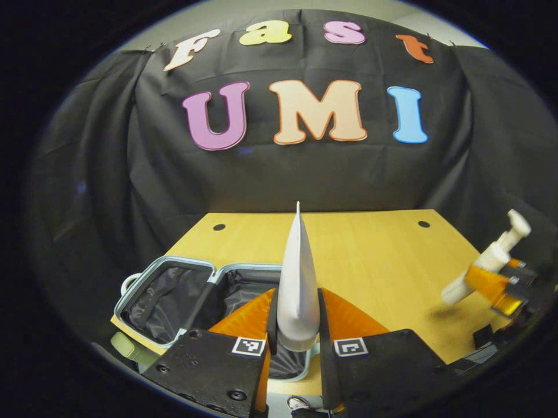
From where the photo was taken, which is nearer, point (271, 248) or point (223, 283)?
point (223, 283)

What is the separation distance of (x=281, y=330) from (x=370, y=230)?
661 mm

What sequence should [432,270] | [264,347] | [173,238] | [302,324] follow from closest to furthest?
[264,347]
[302,324]
[432,270]
[173,238]

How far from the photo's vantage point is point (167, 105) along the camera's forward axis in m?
0.636

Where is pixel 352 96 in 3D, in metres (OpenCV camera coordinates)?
(0.271, -0.506, 0.562)

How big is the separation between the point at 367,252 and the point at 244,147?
64.6 cm

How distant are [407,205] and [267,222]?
685 millimetres

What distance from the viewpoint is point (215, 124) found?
680 millimetres

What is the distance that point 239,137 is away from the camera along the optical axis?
0.702 m

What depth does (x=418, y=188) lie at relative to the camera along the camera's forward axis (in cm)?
70.5

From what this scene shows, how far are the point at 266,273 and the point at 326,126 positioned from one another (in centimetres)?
62.3

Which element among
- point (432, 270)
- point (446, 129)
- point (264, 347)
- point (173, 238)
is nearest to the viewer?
point (264, 347)

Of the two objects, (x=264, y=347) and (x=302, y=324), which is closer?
(x=264, y=347)

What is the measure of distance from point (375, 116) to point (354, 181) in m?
0.336

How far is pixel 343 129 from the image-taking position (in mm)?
638

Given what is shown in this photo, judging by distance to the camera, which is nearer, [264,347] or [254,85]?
[264,347]

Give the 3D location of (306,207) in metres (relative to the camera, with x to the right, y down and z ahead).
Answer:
(0.122, -0.007, 0.834)

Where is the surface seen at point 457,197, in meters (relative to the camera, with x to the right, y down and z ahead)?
(0.856, -0.069, 0.586)

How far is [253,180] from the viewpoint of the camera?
2.602 ft

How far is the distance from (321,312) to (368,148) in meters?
0.745

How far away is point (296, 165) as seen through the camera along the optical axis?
738mm

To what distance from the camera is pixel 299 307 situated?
8.5cm

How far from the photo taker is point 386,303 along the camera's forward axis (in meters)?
0.334
